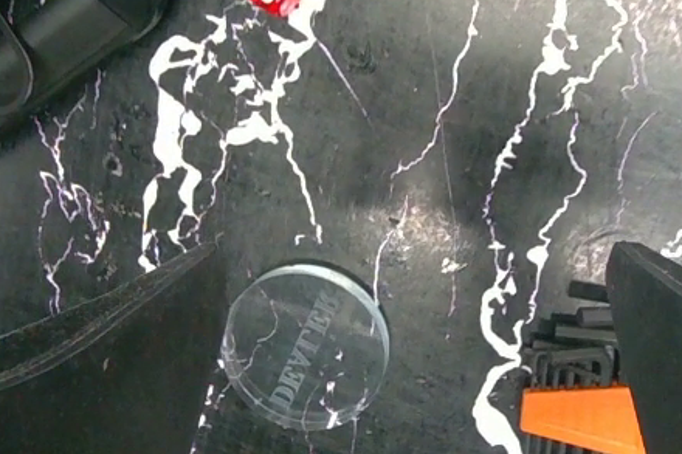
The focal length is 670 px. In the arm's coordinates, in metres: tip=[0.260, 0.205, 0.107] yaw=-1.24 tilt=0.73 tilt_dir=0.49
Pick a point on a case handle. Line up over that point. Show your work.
Case handle: at (2, 55)
Going straight down, the gripper lands at: (455, 183)
Offset right in the image ~ -0.150 m
Offset up in the image ~ 0.045 m
Image right, in the arm's axes = (cos(yaw), sin(yaw)) = (cos(-1.24), sin(-1.24)) = (0.325, -0.946)
Image up, in the arm's axes = (-sin(yaw), cos(yaw)) = (0.946, 0.325)
Move = offset right * image right + offset up * image up = -0.150 * (0.325, -0.946) + 0.045 * (0.946, 0.325) = (-0.006, 0.157) m
Target = tip + move = (0.260, 0.205) + (-0.006, 0.157) = (0.254, 0.362) m
Length of the move = sqrt((-0.006)**2 + 0.157**2) = 0.157 m
Lined up before the move (within 0.02 m)? 0.157 >= 0.02, so no
